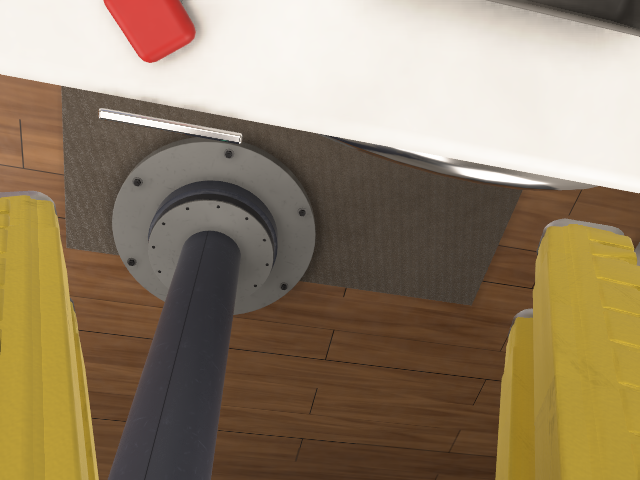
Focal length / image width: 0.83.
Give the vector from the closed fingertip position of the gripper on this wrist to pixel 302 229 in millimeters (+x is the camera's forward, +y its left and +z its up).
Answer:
(1287, 43, 38)

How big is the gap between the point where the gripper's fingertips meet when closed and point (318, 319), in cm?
152.7

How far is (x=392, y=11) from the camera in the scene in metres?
0.413

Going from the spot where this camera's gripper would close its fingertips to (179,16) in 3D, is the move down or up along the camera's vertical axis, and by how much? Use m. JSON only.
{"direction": "up", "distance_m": 0.173}

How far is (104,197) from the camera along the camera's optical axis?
139.6cm

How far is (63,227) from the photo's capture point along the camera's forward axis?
4.735ft

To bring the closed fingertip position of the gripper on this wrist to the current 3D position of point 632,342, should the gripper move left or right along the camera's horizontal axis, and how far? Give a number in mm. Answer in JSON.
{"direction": "right", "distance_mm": 60}

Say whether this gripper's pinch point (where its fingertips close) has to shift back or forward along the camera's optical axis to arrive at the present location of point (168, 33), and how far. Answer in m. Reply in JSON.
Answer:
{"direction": "forward", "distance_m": 0.248}

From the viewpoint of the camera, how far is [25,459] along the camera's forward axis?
0.066 m

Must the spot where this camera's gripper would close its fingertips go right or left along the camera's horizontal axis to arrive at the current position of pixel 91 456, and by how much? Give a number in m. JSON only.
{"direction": "left", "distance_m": 0.040}

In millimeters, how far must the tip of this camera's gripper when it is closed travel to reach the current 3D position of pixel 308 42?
321

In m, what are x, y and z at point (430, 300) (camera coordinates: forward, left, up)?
(1.640, -0.341, -0.187)

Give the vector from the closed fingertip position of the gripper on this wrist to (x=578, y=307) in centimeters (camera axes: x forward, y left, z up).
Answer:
(-4.1, -5.6, -0.4)

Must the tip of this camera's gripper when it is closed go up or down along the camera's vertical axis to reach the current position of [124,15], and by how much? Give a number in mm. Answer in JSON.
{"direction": "up", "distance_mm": 173}

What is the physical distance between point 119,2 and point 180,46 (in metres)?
0.050

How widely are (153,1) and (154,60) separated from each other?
43 millimetres

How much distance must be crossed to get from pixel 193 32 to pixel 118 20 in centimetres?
5.4

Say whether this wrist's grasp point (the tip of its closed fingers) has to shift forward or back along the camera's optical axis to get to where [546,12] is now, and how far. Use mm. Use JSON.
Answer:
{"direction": "forward", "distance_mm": 216}

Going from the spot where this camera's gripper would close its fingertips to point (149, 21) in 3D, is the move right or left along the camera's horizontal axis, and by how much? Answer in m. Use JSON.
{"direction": "left", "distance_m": 0.121}

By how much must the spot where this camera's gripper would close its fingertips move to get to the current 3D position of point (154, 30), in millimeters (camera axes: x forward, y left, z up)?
(246, 118, 164)
